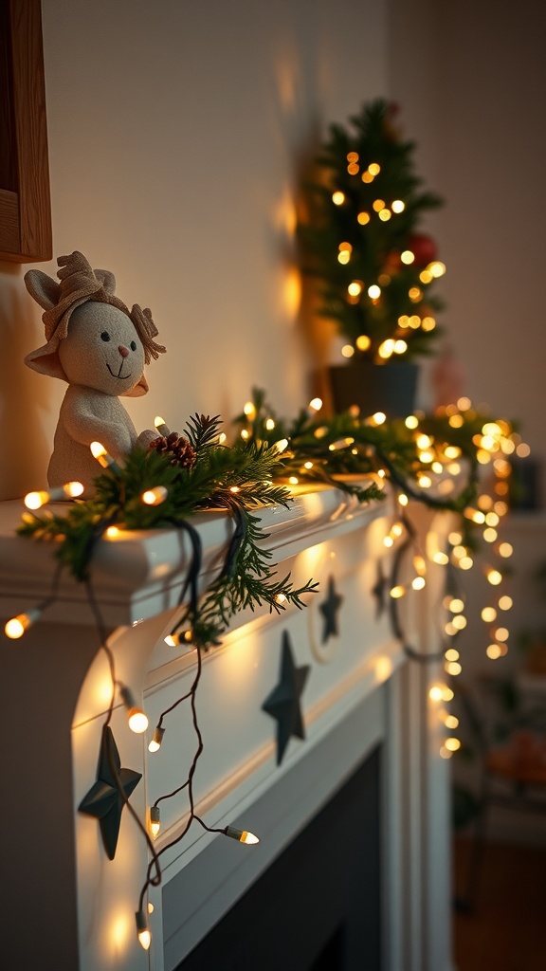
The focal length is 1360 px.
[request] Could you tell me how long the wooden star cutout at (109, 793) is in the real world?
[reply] About 12 centimetres
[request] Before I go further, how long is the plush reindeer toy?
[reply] About 23 centimetres
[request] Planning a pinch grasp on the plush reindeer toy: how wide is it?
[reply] About 13 centimetres
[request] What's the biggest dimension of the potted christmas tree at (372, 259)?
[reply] About 48 centimetres
